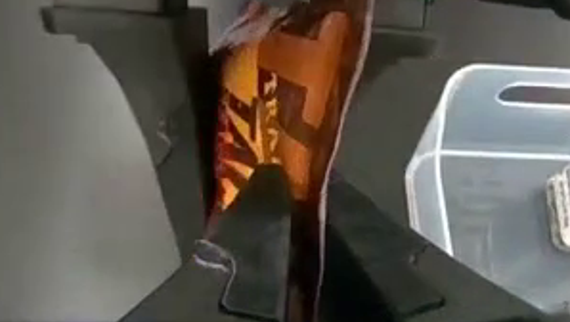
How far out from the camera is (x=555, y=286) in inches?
13.69

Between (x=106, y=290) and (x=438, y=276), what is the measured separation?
0.901ft

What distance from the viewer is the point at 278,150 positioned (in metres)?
0.11

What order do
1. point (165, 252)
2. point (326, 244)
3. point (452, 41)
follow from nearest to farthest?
1. point (326, 244)
2. point (165, 252)
3. point (452, 41)

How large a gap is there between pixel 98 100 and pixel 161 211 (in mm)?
79

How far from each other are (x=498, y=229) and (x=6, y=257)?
0.26 meters

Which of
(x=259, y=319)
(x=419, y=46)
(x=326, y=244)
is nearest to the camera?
(x=259, y=319)

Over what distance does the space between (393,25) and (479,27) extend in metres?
0.31

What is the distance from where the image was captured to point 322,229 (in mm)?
86

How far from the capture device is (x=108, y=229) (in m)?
0.33

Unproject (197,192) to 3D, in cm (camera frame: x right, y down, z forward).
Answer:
(-2.1, 0.7, 14.7)

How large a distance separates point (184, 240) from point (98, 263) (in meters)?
0.18

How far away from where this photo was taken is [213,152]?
149 mm

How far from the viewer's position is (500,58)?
40.7cm

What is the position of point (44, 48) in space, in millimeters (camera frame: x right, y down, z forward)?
(-147, -68, 366)

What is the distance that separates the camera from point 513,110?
1.105 ft

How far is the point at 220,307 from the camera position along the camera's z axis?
6.2 cm

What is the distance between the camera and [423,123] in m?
0.38

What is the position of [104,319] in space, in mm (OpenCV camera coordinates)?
(-90, 78, 312)

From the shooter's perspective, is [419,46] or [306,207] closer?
[306,207]

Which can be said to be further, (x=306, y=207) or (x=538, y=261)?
(x=538, y=261)

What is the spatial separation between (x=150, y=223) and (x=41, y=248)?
5.7 centimetres
